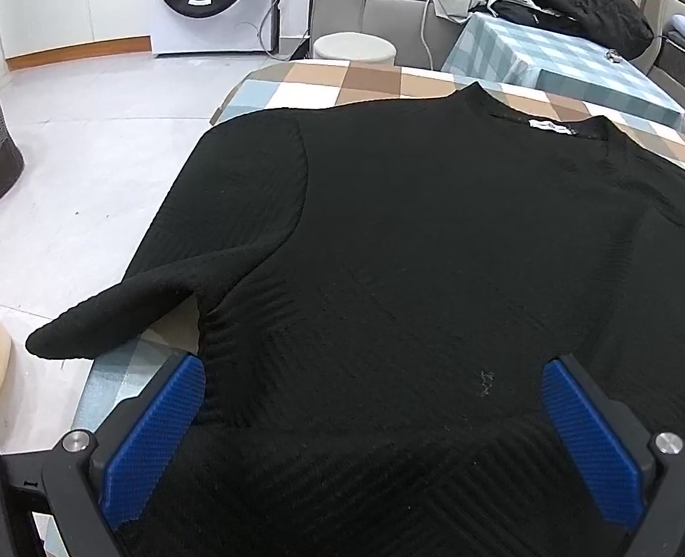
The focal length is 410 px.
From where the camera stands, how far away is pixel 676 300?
263 mm

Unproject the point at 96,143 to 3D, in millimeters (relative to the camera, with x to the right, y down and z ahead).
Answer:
(-949, -487, 1284)

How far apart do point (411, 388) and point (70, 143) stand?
5.447ft

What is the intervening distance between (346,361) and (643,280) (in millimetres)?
260

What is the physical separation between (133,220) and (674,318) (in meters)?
1.192

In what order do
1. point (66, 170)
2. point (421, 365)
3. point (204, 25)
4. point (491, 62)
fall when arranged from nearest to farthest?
point (421, 365) < point (491, 62) < point (66, 170) < point (204, 25)

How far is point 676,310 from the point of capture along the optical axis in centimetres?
25.7

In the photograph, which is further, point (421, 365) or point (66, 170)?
point (66, 170)

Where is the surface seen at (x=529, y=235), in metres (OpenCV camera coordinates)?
(0.151, -0.033, 0.303)

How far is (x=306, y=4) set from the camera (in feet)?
4.731

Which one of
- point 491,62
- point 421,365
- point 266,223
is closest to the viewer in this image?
point 421,365

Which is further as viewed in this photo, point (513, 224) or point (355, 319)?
point (513, 224)

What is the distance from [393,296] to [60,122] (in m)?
1.852

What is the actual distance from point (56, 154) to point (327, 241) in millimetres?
1532

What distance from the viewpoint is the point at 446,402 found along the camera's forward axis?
0.694 feet

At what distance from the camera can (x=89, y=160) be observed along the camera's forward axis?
121.6 cm

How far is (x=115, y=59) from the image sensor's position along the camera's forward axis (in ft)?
5.986

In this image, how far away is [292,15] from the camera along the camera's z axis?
1.487m

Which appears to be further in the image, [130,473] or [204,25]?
[204,25]

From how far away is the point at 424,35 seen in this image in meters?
1.394

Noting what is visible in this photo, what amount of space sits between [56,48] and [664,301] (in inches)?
109.65

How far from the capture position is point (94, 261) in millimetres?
939

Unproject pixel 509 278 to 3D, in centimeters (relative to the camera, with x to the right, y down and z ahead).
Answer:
(11.9, 0.1, 27.6)
